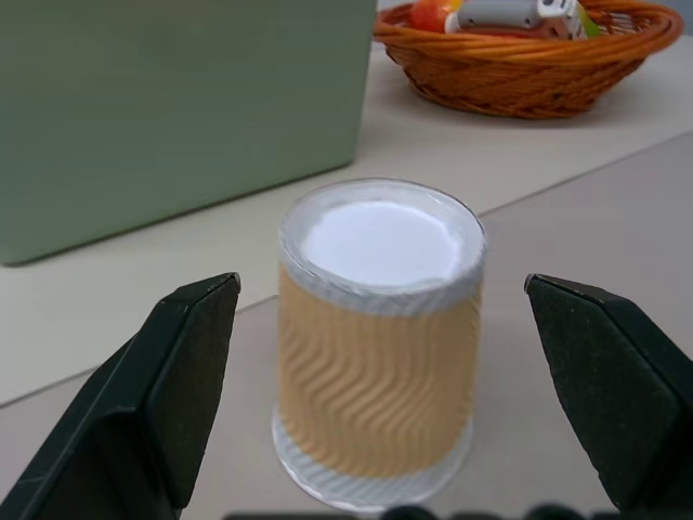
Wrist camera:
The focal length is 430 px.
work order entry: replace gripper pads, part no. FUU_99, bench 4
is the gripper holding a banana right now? no, there's no banana between the gripper's fingers.
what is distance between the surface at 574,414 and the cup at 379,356 Approximately 4.4cm.
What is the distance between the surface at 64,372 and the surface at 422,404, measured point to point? Around 14.3cm, point to point.
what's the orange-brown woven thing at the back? it's a wicker basket with a few things in it.
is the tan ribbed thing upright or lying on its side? standing upright
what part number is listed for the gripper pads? FUU_99
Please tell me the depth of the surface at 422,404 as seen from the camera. Approximately 11.7cm.
